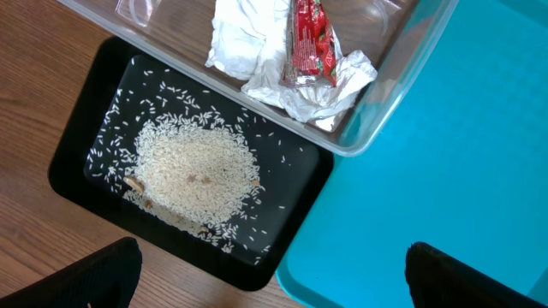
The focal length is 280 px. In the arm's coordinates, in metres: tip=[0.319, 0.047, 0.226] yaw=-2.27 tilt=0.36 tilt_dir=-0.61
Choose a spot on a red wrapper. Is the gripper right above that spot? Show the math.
Red wrapper: pixel (309, 69)
Spot straight below the gripper: (280, 165)
Offset right in the image ~ 0.026 m
Offset up in the image ~ 0.098 m
Image right, in the arm's axes = (cos(yaw), sin(yaw)) = (cos(-2.27), sin(-2.27)) = (-0.644, -0.765)
Image up, in the arm's axes = (-sin(yaw), cos(yaw)) = (0.765, -0.644)
Move = offset right * image right + offset up * image up = 0.026 * (-0.644, -0.765) + 0.098 * (0.765, -0.644) = (0.058, -0.083) m
Goal = tip + move = (0.319, 0.047) + (0.058, -0.083) = (0.377, -0.036) m
Length of the move = sqrt(0.058**2 + (-0.083)**2) = 0.101 m
Lined up (within 0.02 m)? 0.101 >= 0.02, so no
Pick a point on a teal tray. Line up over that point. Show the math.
Teal tray: pixel (443, 186)
Spot straight below the gripper: (280, 165)
Offset right in the image ~ 0.189 m
Offset up in the image ~ -0.023 m
Image right, in the arm's axes = (cos(yaw), sin(yaw)) = (cos(-2.27), sin(-2.27)) = (-0.644, -0.765)
Image up, in the arm's axes = (-sin(yaw), cos(yaw)) = (0.765, -0.644)
Move = offset right * image right + offset up * image up = 0.189 * (-0.644, -0.765) + (-0.023) * (0.765, -0.644) = (-0.139, -0.130) m
Goal = tip + move = (0.319, 0.047) + (-0.139, -0.130) = (0.180, -0.083) m
Length of the move = sqrt((-0.139)**2 + (-0.130)**2) = 0.190 m
Lined up to begin with (within 0.02 m)? 0.190 >= 0.02, so no
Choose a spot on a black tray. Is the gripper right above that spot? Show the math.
Black tray: pixel (80, 187)
Spot straight below the gripper: (280, 165)
Offset right in the image ~ -0.237 m
Offset up in the image ~ -0.031 m
Image right, in the arm's axes = (cos(yaw), sin(yaw)) = (cos(-2.27), sin(-2.27)) = (-0.644, -0.765)
Image up, in the arm's axes = (-sin(yaw), cos(yaw)) = (0.765, -0.644)
Move = offset right * image right + offset up * image up = -0.237 * (-0.644, -0.765) + (-0.031) * (0.765, -0.644) = (0.129, 0.201) m
Goal = tip + move = (0.319, 0.047) + (0.129, 0.201) = (0.448, 0.248) m
Length of the move = sqrt(0.129**2 + 0.201**2) = 0.239 m
Lined up (within 0.02 m)? 0.239 >= 0.02, so no
